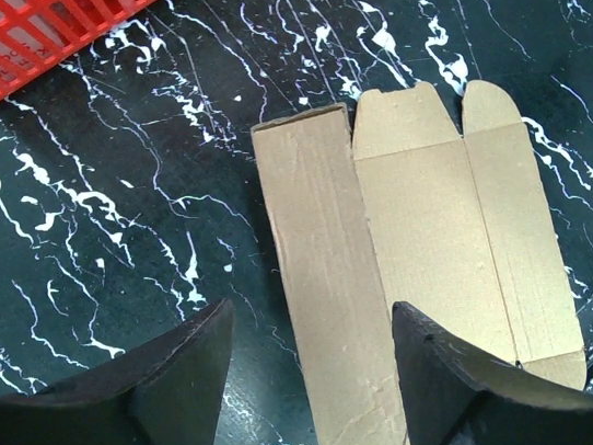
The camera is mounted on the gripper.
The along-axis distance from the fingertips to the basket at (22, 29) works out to 18.6 centimetres.
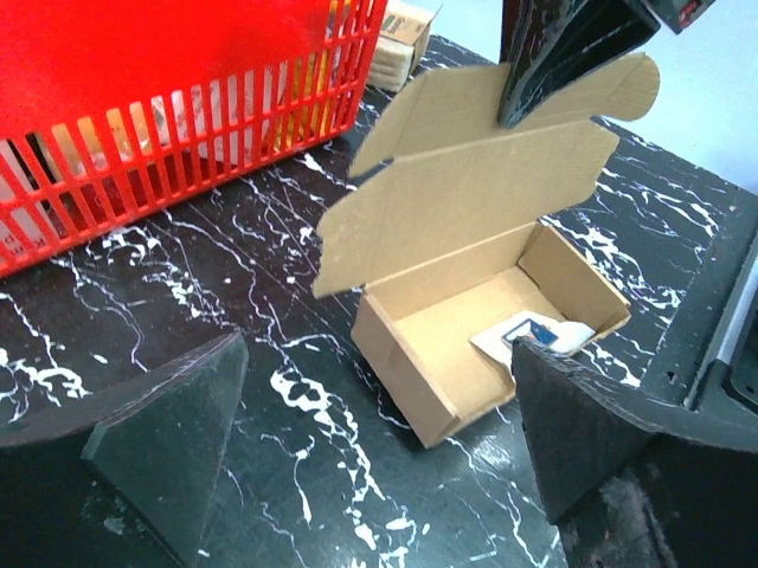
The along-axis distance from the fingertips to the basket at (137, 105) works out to 21.1 centimetres.
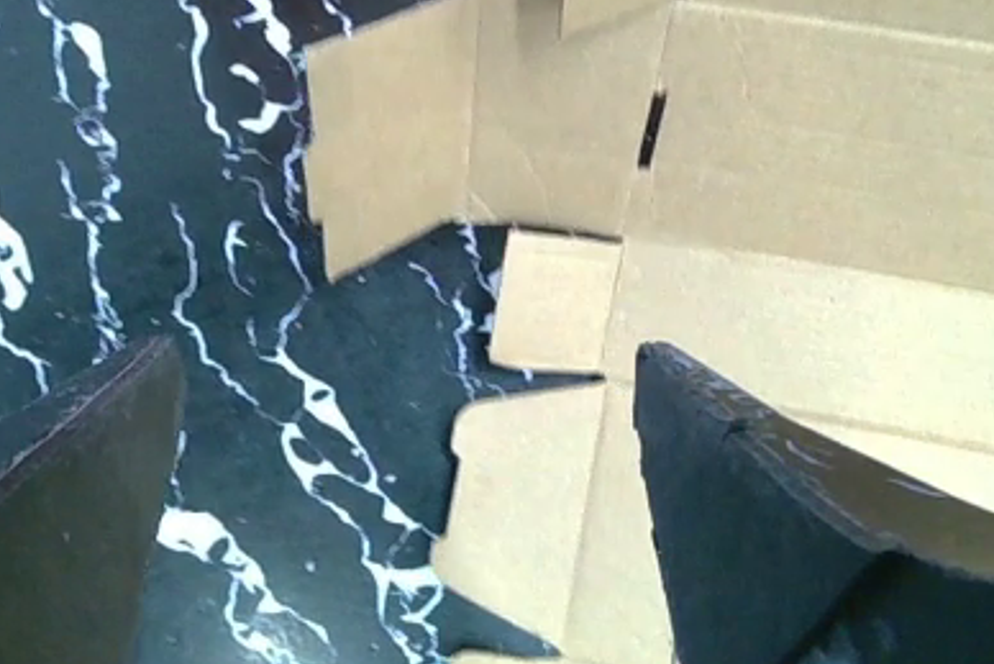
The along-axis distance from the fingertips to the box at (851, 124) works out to 11.7 centimetres.
